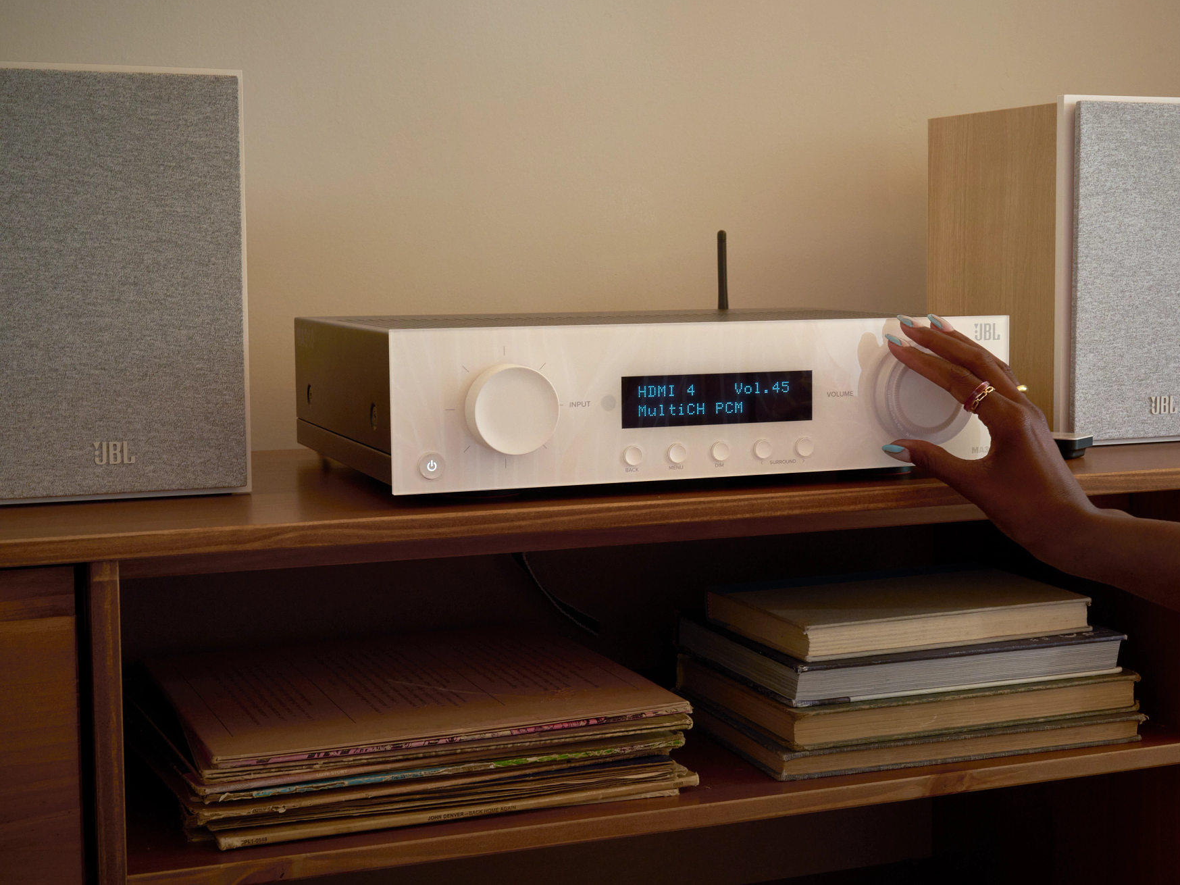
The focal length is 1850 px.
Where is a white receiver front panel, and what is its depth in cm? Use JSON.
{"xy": [588, 402], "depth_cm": 119.0}
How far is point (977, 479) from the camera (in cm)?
122.5
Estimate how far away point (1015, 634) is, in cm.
136.7
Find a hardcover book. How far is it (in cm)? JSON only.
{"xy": [902, 709], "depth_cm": 131.9}
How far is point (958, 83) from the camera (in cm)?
173.9
